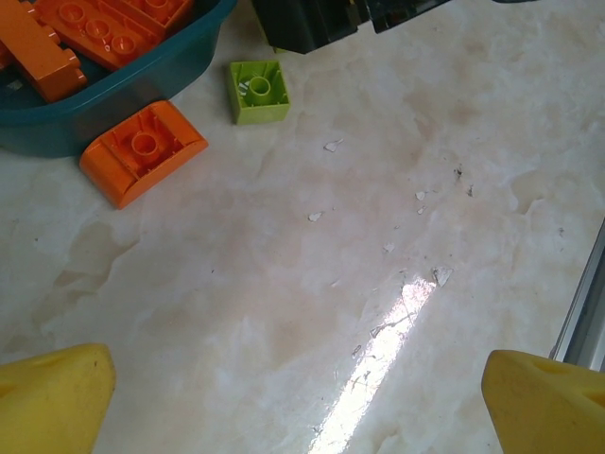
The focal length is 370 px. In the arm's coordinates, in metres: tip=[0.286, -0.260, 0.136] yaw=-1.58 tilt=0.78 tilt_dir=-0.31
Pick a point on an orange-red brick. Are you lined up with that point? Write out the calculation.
Orange-red brick: pixel (143, 152)
Where the gripper would land if lowered straight down: (236, 351)
Gap right in the picture ≈ -0.058 m
Gap up in the picture ≈ 0.101 m
Picture right, in the arm's axes = (cos(yaw), sin(yaw)) = (cos(-1.58), sin(-1.58)) = (-0.009, -1.000)
Picture up, in the arm's axes = (-sin(yaw), cos(yaw)) = (1.000, -0.009)
Move = gap right · picture right + gap up · picture up = -0.058 · (-0.009, -1.000) + 0.101 · (1.000, -0.009) = (0.102, 0.057) m
Goal = tip + move = (0.286, -0.260) + (0.102, 0.057) = (0.388, -0.203) m
Length of the move = √(0.102² + 0.057²) = 0.117 m
Lined up (within 0.02 m)? 0.117 ≥ 0.02, so no
